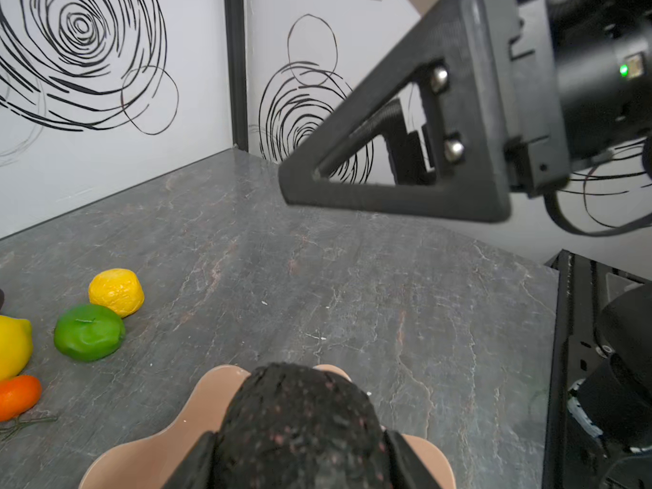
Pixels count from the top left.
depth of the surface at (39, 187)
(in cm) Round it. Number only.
50
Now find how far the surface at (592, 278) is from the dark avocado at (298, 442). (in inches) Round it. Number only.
25
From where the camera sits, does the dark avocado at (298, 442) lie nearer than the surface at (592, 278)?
Yep.
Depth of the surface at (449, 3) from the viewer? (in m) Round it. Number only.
0.10
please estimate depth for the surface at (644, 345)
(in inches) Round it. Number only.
10
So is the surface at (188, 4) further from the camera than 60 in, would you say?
Nope.
